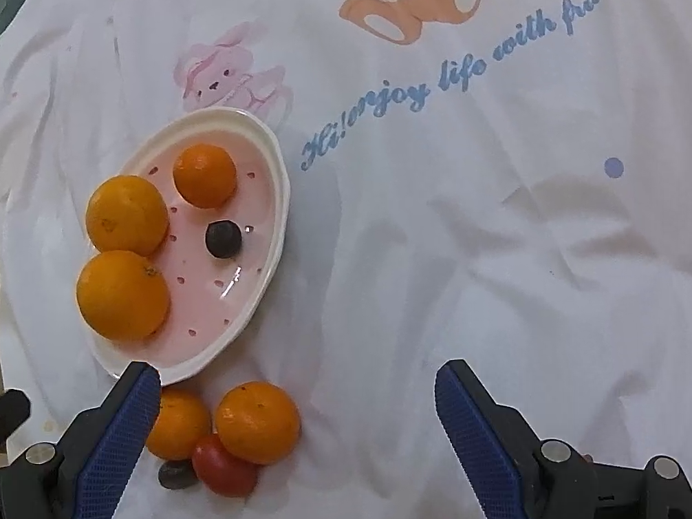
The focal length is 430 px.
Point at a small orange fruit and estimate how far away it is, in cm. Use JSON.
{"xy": [254, 416], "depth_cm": 19.7}
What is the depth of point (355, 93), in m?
0.237
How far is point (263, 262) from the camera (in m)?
0.248
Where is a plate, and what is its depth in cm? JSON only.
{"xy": [217, 295], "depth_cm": 26.6}
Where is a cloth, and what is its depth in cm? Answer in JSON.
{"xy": [576, 158], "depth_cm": 17.4}
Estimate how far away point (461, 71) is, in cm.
22.1
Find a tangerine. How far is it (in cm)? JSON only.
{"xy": [205, 174], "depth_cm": 26.3}
